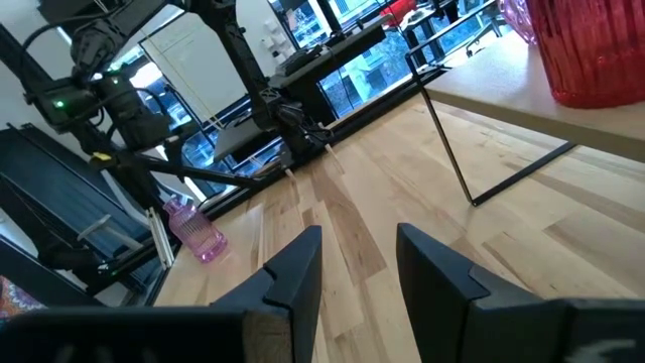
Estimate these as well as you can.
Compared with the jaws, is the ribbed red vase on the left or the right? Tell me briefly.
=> Right, I think.
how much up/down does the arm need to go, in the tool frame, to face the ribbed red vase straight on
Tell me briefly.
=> Moving 2.7 inches up aligns it.
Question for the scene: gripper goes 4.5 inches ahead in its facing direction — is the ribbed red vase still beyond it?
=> no
